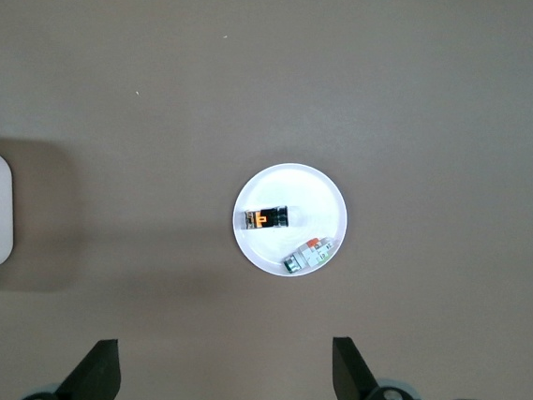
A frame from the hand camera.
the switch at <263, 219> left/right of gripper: right
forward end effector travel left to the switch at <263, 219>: 40.4 centimeters
